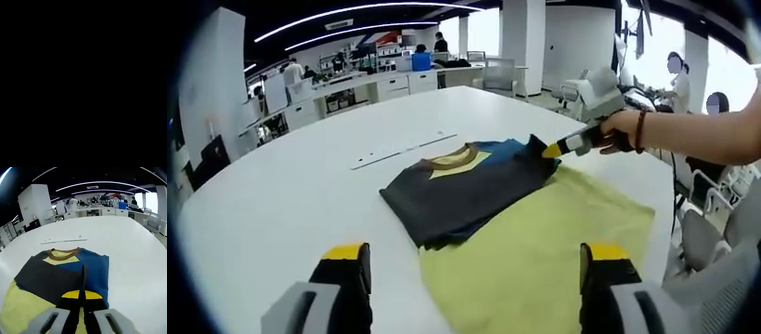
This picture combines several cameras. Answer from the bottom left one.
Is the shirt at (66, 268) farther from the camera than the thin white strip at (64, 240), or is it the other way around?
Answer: thin white strip
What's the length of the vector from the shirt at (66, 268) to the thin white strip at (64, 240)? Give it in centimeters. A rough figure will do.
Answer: 20
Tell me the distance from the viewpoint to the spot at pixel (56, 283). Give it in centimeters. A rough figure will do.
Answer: 17
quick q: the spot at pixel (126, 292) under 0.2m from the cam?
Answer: Yes
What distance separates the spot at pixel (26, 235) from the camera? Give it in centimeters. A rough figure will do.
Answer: 78
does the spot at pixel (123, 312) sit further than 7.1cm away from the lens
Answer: Yes
